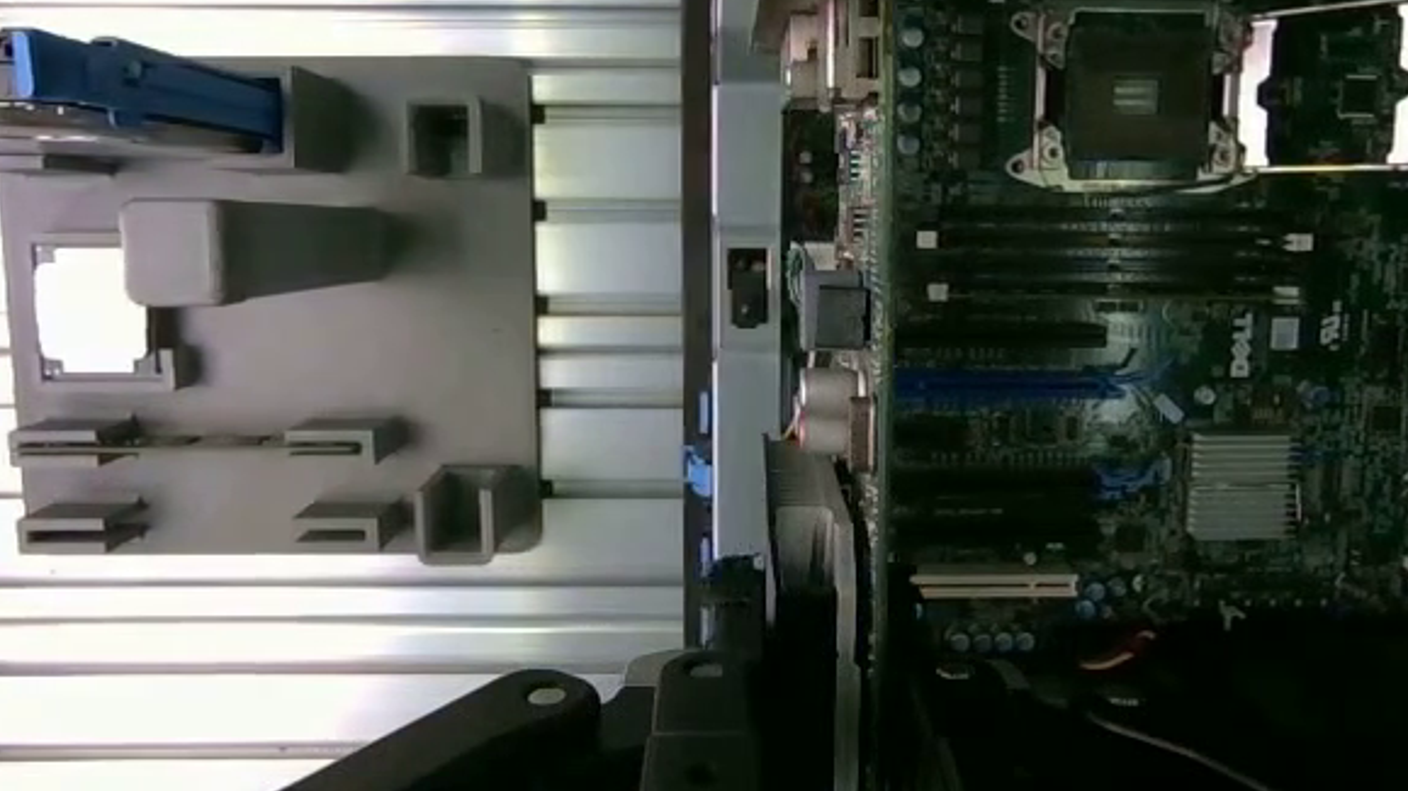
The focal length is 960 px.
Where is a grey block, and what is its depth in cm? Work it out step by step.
Location: (477, 514)
Edges: (477, 466), (477, 563)
Span in pixels = 563 - 466 = 97 px
Real span ≈ 4.1 cm
Distance = focal length · real span / span in pixels = 960 · 4.1 / 97 = 40.6 cm
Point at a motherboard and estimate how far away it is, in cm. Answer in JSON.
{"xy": [1158, 210], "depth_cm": 38.6}
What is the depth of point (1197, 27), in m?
0.378
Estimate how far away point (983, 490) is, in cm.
39.9
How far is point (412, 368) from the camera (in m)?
0.404
